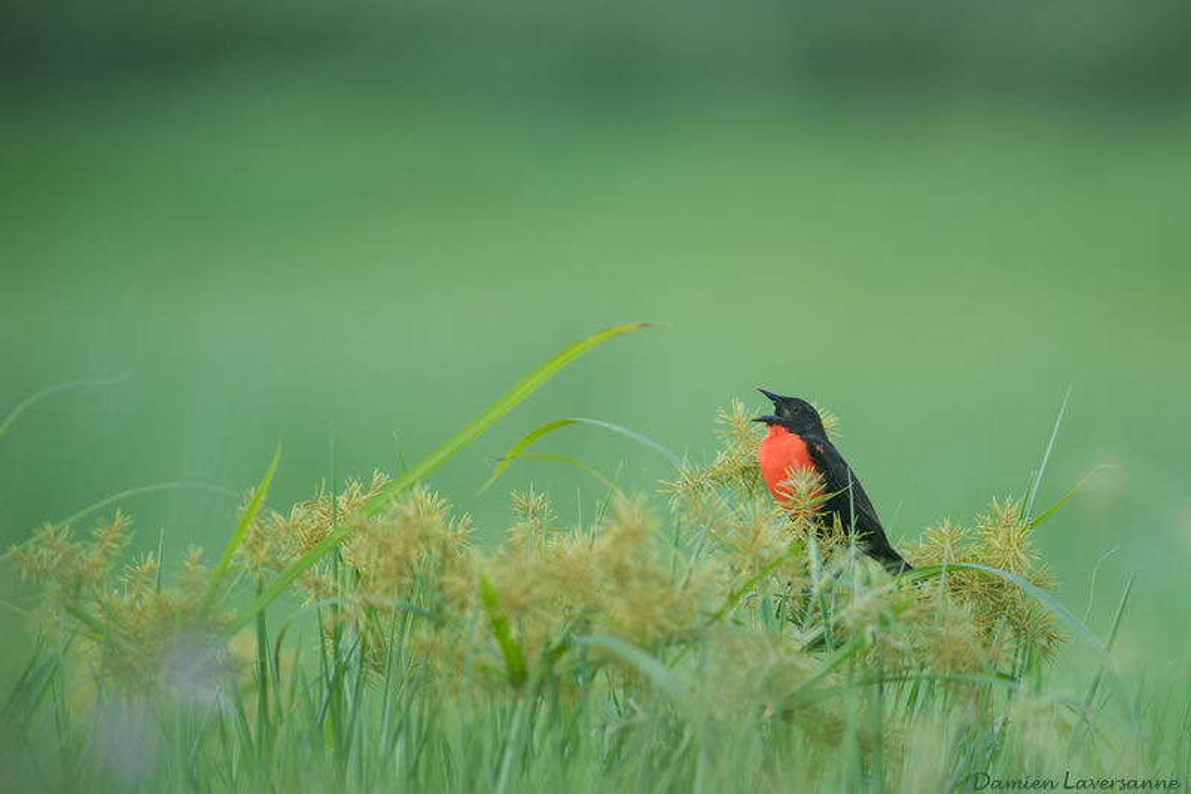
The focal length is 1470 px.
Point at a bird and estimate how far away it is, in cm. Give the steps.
Position in the image: (835, 472)
Endpoints: (758, 389), (901, 571)
Apparent span = √((901 - 758)² + (571 - 389)²) = 231 px
Actual span ≈ 17.6 cm
Depth = focal length × actual span / apparent span = 1470 × 17.6 / 231 = 112.0 cm
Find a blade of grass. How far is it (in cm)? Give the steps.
Position in the image: (429, 464)
Endpoints: (224, 630), (646, 324)
Apparent span = √((646 - 224)² + (630 - 324)²) = 521 px
Actual span ≈ 33.6 cm
Depth = focal length × actual span / apparent span = 1470 × 33.6 / 521 = 94.8 cm
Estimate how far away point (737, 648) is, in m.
0.922
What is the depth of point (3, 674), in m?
1.005
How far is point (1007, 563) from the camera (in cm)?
104.2
